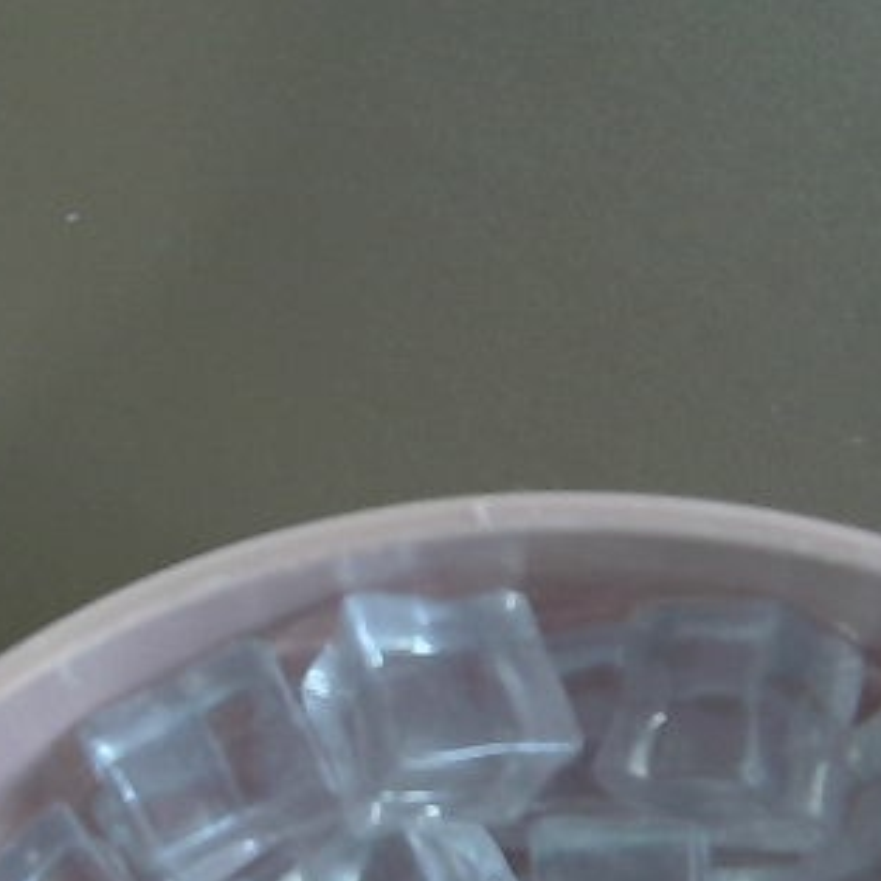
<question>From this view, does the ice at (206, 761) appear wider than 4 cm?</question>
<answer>No.</answer>
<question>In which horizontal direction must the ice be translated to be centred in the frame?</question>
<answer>Right.</answer>
